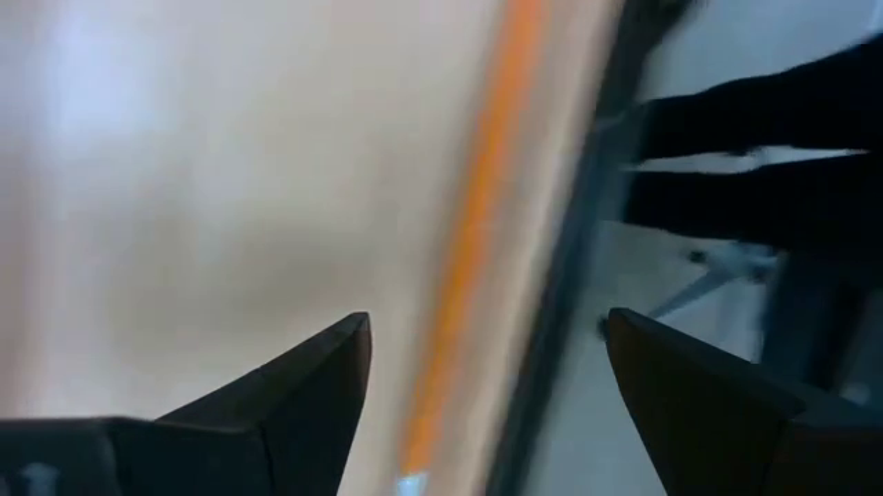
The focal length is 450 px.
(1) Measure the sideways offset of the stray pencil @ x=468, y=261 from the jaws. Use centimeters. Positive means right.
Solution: -0.4
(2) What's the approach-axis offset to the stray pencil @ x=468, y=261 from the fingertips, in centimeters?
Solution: 2.7
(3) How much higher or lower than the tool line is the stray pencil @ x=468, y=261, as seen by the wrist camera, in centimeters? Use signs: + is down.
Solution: -0.8
